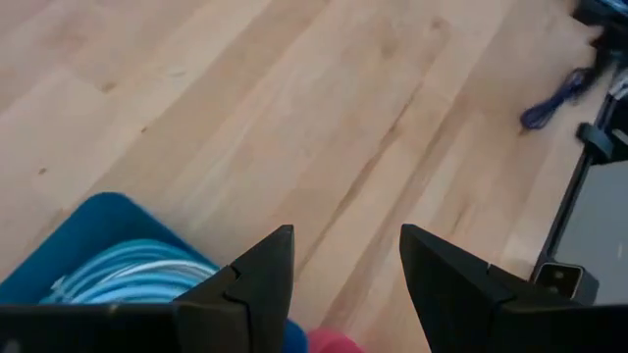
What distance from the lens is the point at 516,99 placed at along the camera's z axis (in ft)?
1.359

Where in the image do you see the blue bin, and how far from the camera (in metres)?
(103,221), 0.230 metres

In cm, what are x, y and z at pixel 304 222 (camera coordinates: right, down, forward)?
(-1.2, 4.2, 31.4)

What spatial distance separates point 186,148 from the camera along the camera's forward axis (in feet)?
0.981

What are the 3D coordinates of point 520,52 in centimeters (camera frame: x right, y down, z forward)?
(28.1, -17.6, 43.4)

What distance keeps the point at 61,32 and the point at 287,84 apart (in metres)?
0.213

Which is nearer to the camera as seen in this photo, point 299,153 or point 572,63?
point 299,153

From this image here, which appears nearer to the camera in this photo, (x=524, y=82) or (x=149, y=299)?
(x=149, y=299)

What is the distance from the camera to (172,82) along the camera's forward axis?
12.10 inches

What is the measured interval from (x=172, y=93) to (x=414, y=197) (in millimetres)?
271

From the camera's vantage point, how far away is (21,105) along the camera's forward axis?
271mm

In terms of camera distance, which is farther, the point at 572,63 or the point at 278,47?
the point at 572,63

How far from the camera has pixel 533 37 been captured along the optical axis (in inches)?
17.60

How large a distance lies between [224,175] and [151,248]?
0.091 meters

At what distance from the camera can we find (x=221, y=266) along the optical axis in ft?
0.944

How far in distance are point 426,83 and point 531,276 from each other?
0.838 ft

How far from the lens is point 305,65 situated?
0.347 meters

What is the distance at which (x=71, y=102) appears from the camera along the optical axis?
0.924ft
